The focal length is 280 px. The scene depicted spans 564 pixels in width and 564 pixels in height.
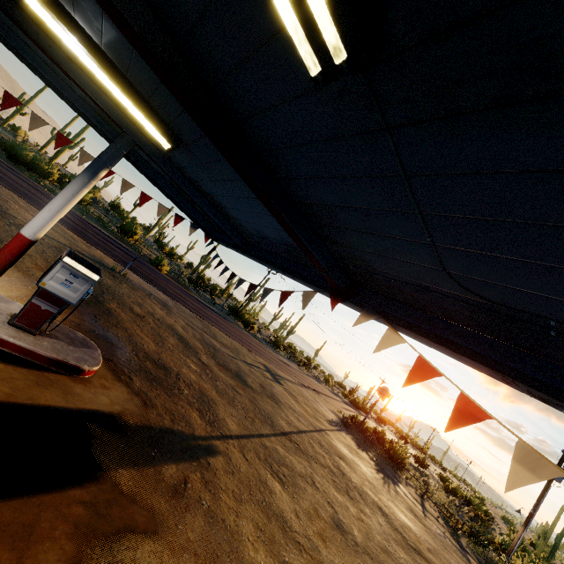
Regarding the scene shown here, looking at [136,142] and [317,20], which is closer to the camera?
[317,20]

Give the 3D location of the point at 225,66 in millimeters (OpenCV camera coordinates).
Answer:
(-421, -1597, 2090)

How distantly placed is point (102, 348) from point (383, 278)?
23.0 ft

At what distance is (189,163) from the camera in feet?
15.8

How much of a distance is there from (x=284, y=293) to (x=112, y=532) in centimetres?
378

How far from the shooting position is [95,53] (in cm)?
338

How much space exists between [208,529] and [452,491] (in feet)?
139

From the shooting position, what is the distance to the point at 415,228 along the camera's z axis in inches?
84.3

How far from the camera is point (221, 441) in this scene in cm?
710

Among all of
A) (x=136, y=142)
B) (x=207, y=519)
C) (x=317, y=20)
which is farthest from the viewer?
(x=136, y=142)

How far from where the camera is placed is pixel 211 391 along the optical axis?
954 centimetres

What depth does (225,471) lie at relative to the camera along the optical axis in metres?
6.10

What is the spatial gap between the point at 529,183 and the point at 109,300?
11.1 metres

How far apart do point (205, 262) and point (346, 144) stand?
4998 cm

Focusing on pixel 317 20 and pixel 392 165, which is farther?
pixel 392 165

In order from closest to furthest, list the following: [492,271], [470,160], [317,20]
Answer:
[317,20] < [470,160] < [492,271]

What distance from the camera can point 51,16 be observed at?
3.25 meters

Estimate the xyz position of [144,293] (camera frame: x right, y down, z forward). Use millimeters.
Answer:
(-6644, 577, 13672)

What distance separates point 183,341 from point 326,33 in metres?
12.1

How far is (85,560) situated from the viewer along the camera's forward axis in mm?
2984

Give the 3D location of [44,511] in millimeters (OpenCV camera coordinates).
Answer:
(-2553, 2468, 3031)

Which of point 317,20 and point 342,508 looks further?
point 342,508

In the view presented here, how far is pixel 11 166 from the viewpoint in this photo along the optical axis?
17.8 meters
